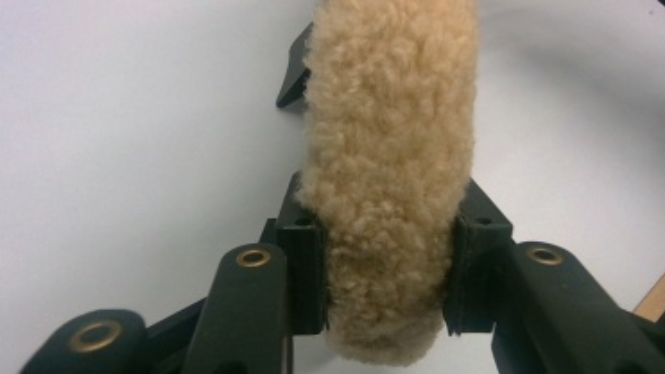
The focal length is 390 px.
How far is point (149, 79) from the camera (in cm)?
18.8
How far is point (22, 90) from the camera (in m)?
0.17
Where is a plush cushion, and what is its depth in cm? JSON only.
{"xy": [386, 179], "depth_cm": 8.7}
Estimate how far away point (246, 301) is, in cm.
6.6
